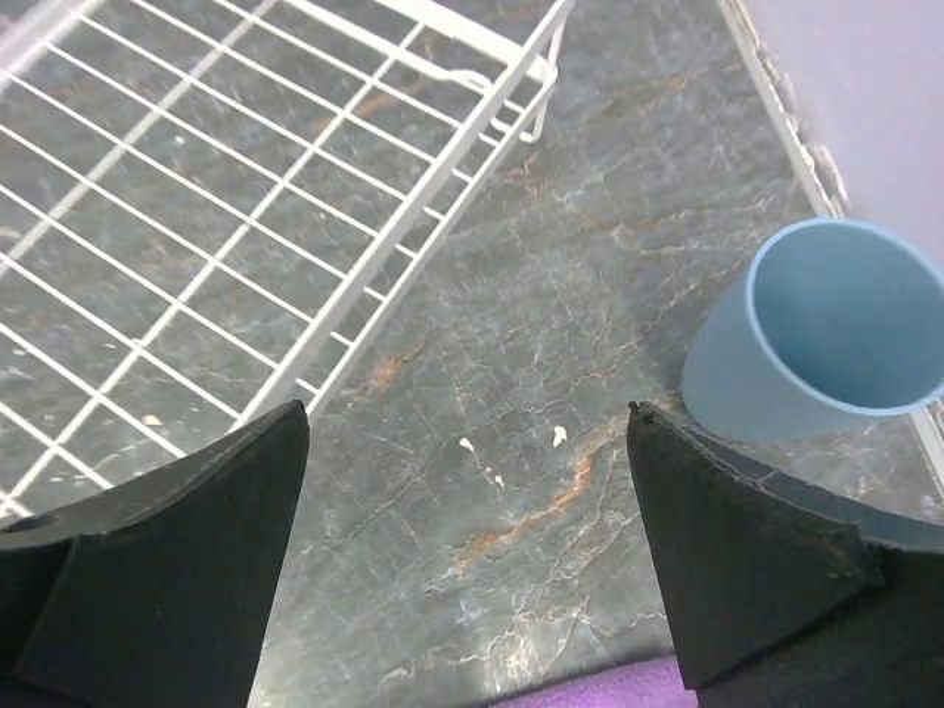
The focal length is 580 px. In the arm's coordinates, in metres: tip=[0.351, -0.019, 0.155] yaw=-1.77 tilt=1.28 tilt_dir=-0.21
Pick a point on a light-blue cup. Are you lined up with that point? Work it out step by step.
Light-blue cup: pixel (823, 342)
Where the gripper would land if it went straight down: (461, 502)
Error right in the picture ≈ 0.170 m
Error up in the picture ≈ 0.067 m
Picture right, in the arm's axes = (cos(yaw), sin(yaw)) = (cos(-1.77), sin(-1.77)) = (-0.198, -0.980)
Picture up, in the arm's axes = (-sin(yaw), cos(yaw)) = (0.980, -0.198)
Move = error right × picture right + error up × picture up = 0.170 × (-0.198, -0.980) + 0.067 × (0.980, -0.198) = (0.032, -0.180) m
New position = tip + move = (0.351, -0.019) + (0.032, -0.180) = (0.383, -0.199) m
Distance to move = √(0.032² + (-0.180)²) = 0.183 m
Lined up (within 0.02 m)? 0.183 ≥ 0.02, so no
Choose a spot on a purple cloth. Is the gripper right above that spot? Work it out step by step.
Purple cloth: pixel (651, 685)
Where the gripper would land if it went straight down: (461, 502)
Error right in the picture ≈ 0.081 m
Error up in the picture ≈ -0.078 m
Picture right, in the arm's axes = (cos(yaw), sin(yaw)) = (cos(-1.77), sin(-1.77)) = (-0.198, -0.980)
Picture up, in the arm's axes = (-sin(yaw), cos(yaw)) = (0.980, -0.198)
Move = error right × picture right + error up × picture up = 0.081 × (-0.198, -0.980) + (-0.078) × (0.980, -0.198) = (-0.092, -0.064) m
New position = tip + move = (0.351, -0.019) + (-0.092, -0.064) = (0.259, -0.083) m
Distance to move = √((-0.092)² + (-0.064)²) = 0.112 m
Lined up (within 0.02 m)? 0.112 ≥ 0.02, so no
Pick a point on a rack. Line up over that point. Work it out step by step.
Rack: pixel (241, 177)
Where the gripper would land if it went straight down: (461, 502)
Error right in the picture ≈ -0.133 m
Error up in the picture ≈ 0.189 m
Picture right, in the arm's axes = (cos(yaw), sin(yaw)) = (cos(-1.77), sin(-1.77)) = (-0.198, -0.980)
Picture up, in the arm's axes = (-sin(yaw), cos(yaw)) = (0.980, -0.198)
Move = error right × picture right + error up × picture up = -0.133 × (-0.198, -0.980) + 0.189 × (0.980, -0.198) = (0.212, 0.093) m
New position = tip + move = (0.351, -0.019) + (0.212, 0.093) = (0.563, 0.074) m
Distance to move = √(0.212² + 0.093²) = 0.232 m
Lined up before moving (within 0.02 m)? 0.232 ≥ 0.02, so no
